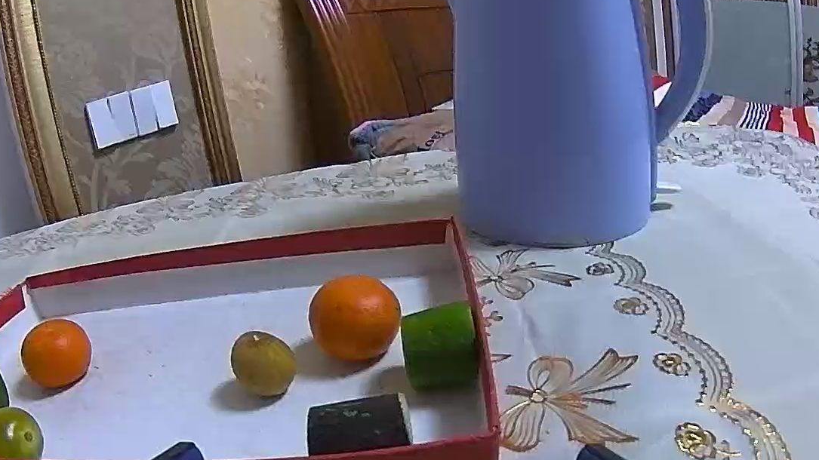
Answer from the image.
Which object, the jug or the green chunk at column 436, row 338, has the smaller real-world dimensions?
green chunk

Should the jug go down or up in the frame in order to reach the shallow red-rimmed white tray at column 164, row 317?
down

Should the jug go down or up in the frame in order to reach the green chunk?
down

To reach the jug, which way would the shallow red-rimmed white tray at column 164, row 317 need to slide across the image, right or left?
right

Does sliding the green chunk across to the jug bring it closer to the camera or take it farther from the camera?
farther

Is the shallow red-rimmed white tray at column 164, row 317 at a larger or smaller distance from the camera than the green chunk? Say farther or closer.
farther

With the shallow red-rimmed white tray at column 164, row 317 as the goal, is the required motion of the green chunk to the left or to the right in the image?
left

